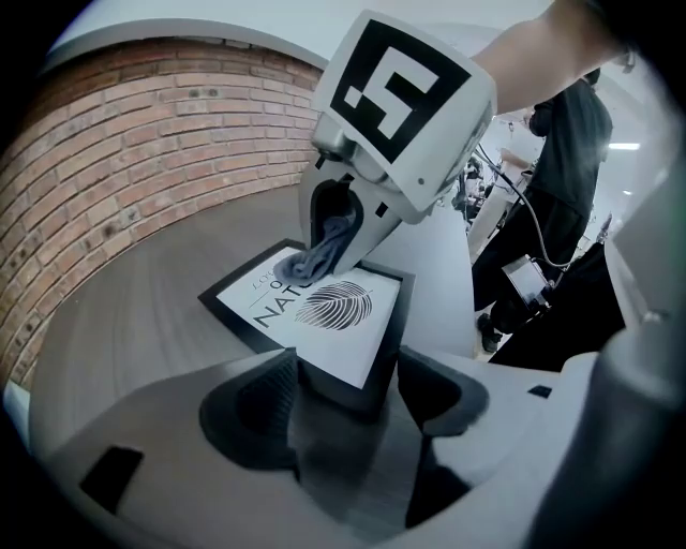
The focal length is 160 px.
Does the camera see the spot at pixel (214, 161) from a shorter distance than the spot at pixel (272, 281)?
no
Give the range difference of the spot at pixel (298, 238) relative to the spot at pixel (363, 226). I need it in millimetres.
148
Please determine whether the spot at pixel (315, 163) is closer to the camera than the spot at pixel (480, 182).
yes
Work out how far the spot at pixel (217, 309) is from the camera's viewpoint. I need it in millimetres.
138
Now find how far the spot at pixel (298, 238) is from the spot at pixel (272, 281). I need it in millimetres.
122
How far is the spot at pixel (480, 182) located from the spot at pixel (217, 309)? I need it in millimetres.
3029
